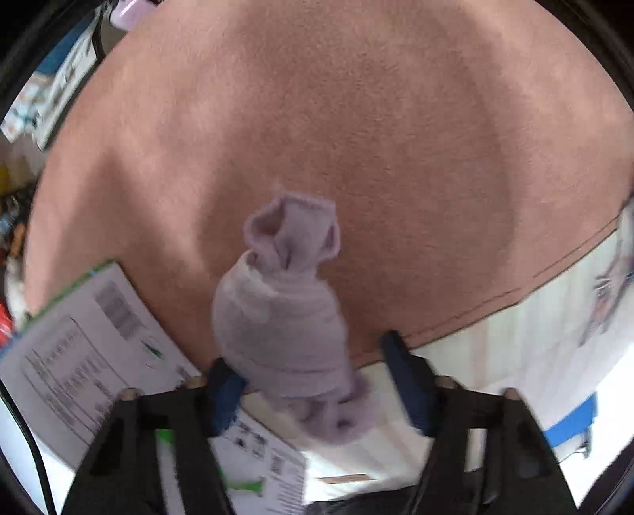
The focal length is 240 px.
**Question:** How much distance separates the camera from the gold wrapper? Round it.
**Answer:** not in view

**Question:** Please tell me the depth of the spot at pixel (211,73) as seen from the camera. Round it.
**Answer:** 7 centimetres

**Question:** is there a rolled lilac sock here
Return a boolean.
**Answer:** true

